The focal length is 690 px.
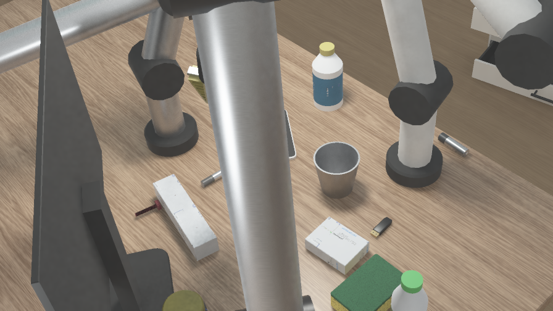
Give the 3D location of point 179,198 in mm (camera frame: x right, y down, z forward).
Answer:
(-176, 78, 1266)

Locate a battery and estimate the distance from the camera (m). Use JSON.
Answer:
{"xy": [453, 144], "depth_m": 1.343}

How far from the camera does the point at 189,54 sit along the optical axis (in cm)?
163.7

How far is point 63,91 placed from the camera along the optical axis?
988 millimetres

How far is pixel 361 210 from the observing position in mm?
1264

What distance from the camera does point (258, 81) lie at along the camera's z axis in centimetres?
59.3

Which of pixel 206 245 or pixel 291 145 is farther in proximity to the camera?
pixel 291 145

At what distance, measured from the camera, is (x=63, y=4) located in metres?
1.835

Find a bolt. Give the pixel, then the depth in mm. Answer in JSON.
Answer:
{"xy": [150, 208], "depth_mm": 1288}

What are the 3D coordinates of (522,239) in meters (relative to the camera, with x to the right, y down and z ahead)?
(0.423, 0.144, 1.194)

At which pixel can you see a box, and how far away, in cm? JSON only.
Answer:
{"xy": [337, 245], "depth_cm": 118.0}

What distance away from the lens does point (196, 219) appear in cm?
122.8

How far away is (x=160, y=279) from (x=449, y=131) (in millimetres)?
1693

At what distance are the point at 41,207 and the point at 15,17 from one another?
1238 millimetres

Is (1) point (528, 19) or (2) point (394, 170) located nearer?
(1) point (528, 19)

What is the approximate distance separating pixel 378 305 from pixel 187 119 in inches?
22.54

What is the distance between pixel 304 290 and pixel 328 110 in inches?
17.63

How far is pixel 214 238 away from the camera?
1.196 m

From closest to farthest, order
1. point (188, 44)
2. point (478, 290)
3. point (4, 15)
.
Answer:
point (478, 290), point (188, 44), point (4, 15)

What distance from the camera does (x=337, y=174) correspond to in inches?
48.18
